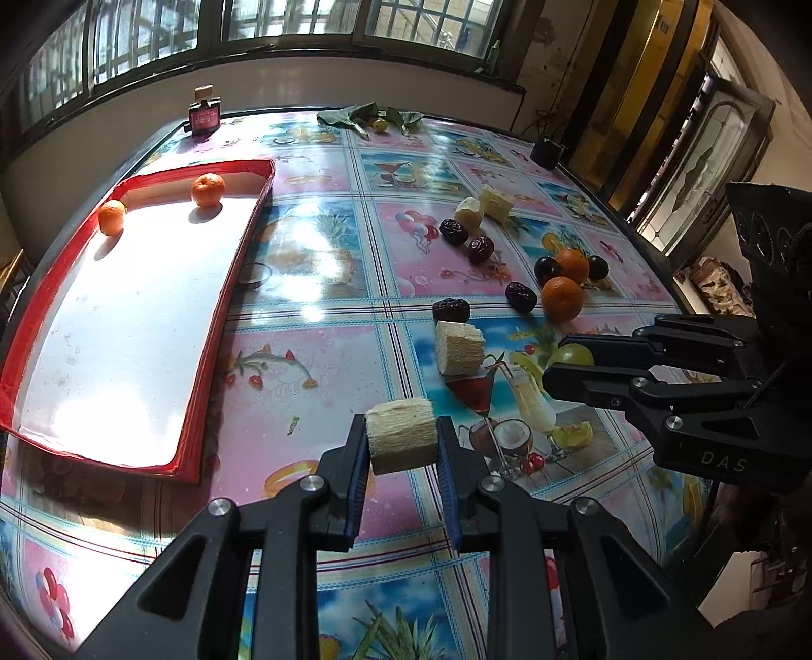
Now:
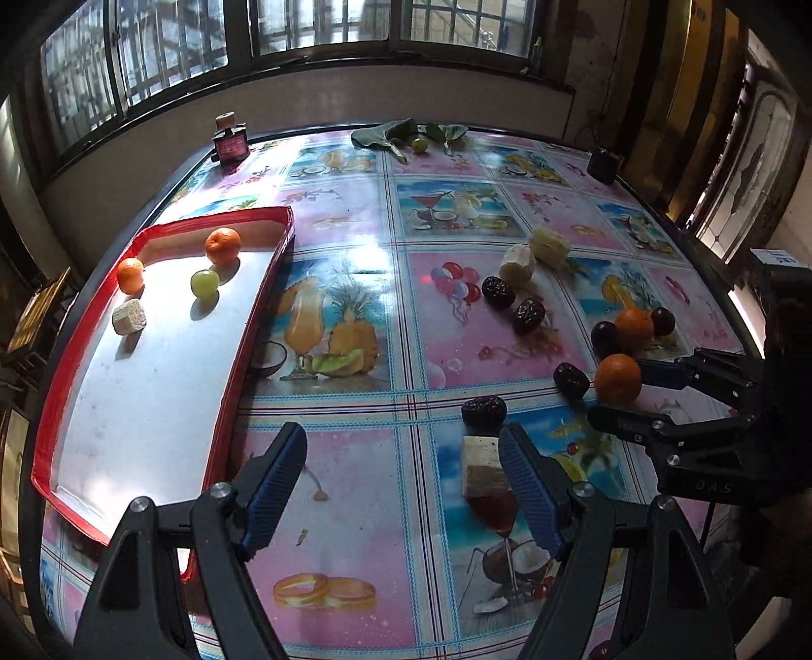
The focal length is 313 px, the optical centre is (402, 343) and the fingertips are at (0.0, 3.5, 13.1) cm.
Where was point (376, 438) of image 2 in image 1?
[358, 333]
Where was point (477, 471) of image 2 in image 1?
[456, 342]
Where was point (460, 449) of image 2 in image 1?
[435, 338]
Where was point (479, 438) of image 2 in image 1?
[452, 322]
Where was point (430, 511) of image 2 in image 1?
[413, 391]
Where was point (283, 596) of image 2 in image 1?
[275, 490]
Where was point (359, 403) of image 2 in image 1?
[341, 306]
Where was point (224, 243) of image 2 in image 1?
[211, 185]
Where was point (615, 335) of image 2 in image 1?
[555, 268]
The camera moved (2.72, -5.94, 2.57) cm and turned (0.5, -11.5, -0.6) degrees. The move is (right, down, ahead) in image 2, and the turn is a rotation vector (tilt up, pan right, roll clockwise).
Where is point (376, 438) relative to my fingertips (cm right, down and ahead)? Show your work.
Match in image 1: (358, 333)
Lens distortion: small
With the camera's turn undone = (358, 333) rotated by (-0.5, 11.5, 0.6) degrees = (421, 336)
Shift in y = 336 - 438 = -102 px
Pixels from centre = 336 - 343 = -7 px
Depth = (focal length × move down - pixels from centre × move ahead) / shift = (313 × (-5.94) - (-7) × 2.57) / (-102) = (-1859.22 - (-17.99)) / (-102) = -1841.23 / (-102) = 18.1 cm
Right of the camera ≈ -1.6 cm
Down from the camera ≈ 5.7 cm
Offset = (right, down, depth) - fingertips = (-1.6, 5.7, 18.1) - (0.0, 3.5, 13.1) = (-1.6, 2.2, 5.0) cm
If I closed now, would that point be between the fingertips? no
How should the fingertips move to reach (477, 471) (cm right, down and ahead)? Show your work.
Match in image 1: (456, 342)
Lens distortion: too large to triangulate
Estimated depth ≈ 13.7 cm
Right of the camera ≈ 3.6 cm
Down from the camera ≈ 6.1 cm
Offset = (right, down, depth) - fingertips = (3.6, 6.1, 13.7) - (0.0, 3.5, 13.1) = (3.6, 2.6, 0.6) cm
If I closed now, would that point be between the fingertips? no
